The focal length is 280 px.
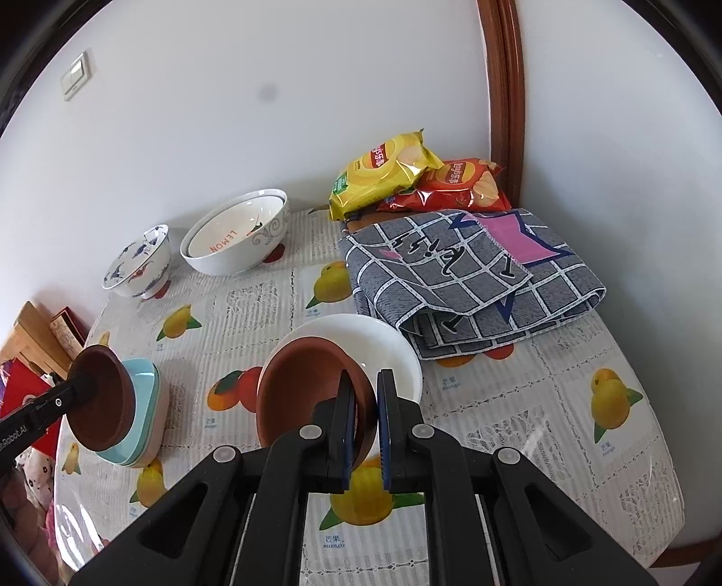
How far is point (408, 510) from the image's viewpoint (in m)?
0.170

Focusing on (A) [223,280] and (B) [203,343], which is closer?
(B) [203,343]

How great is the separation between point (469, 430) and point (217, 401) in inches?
9.92

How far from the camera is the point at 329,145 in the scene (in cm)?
44.5

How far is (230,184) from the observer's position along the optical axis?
452 millimetres

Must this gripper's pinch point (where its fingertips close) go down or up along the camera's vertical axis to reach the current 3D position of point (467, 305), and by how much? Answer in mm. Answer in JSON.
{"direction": "up", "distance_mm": 39}

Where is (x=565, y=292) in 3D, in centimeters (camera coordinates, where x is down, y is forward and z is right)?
(-1.5, 22.9, 20.0)

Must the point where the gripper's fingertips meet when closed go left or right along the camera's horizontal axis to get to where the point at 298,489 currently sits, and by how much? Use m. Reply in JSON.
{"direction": "left", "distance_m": 0.017}

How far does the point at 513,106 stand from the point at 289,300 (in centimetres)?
53.6

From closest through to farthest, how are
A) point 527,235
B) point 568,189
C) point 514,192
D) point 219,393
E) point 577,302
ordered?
point 577,302 < point 219,393 < point 527,235 < point 568,189 < point 514,192

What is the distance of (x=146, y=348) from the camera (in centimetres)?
32.5

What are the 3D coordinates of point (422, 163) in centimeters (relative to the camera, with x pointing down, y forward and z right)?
(-19.3, 33.1, 7.3)

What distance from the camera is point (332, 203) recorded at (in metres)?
0.403

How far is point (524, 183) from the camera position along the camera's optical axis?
18.71 inches

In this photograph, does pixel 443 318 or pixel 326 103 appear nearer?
pixel 443 318

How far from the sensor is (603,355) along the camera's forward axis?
21.3cm

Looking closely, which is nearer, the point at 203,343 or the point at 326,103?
the point at 203,343

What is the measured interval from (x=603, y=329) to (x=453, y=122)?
0.452 metres

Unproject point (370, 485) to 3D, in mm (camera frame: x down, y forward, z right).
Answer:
(141, 188, 3)

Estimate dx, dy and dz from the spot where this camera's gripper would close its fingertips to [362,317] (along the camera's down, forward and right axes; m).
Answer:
(-0.029, 0.096, -0.005)

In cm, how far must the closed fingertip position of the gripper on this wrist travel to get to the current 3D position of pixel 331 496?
13.2

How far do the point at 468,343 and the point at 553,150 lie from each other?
40.6 cm

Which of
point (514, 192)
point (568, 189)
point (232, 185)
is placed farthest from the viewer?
point (514, 192)

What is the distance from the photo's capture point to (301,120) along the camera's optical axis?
0.401 meters

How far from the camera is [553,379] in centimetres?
21.4

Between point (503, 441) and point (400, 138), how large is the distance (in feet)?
1.330

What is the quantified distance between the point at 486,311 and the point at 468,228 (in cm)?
11.0
